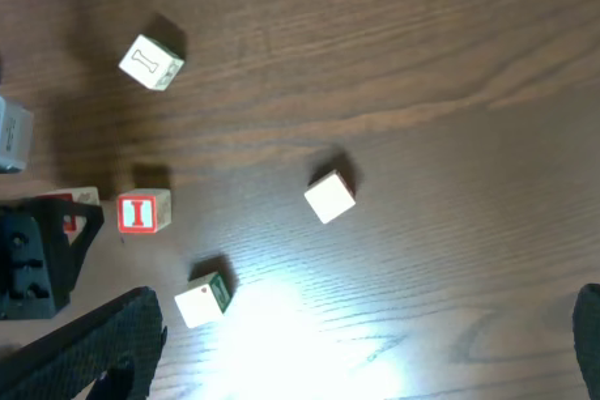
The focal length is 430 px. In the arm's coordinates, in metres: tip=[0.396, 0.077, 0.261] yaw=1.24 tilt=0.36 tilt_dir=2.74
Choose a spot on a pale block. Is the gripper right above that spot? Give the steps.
Pale block: at (328, 195)
Spot straight below the gripper: (353, 182)
Offset right in the image ~ -0.021 m
Offset up in the image ~ -0.007 m
Image right, in the arm's axes = (cos(yaw), sin(yaw)) = (cos(1.24), sin(1.24)) = (0.325, 0.946)
Image up, in the arm's axes = (-sin(yaw), cos(yaw)) = (-0.946, 0.325)
Move = offset right * image right + offset up * image up = -0.021 * (0.325, 0.946) + (-0.007) * (-0.946, 0.325) = (0.000, -0.022) m
New position = tip + move = (0.396, 0.077) + (0.000, -0.022) = (0.396, 0.055) m
Length of the move = sqrt(0.000**2 + (-0.022)**2) = 0.022 m
Lined up (within 0.02 m)? 0.022 >= 0.02, so no
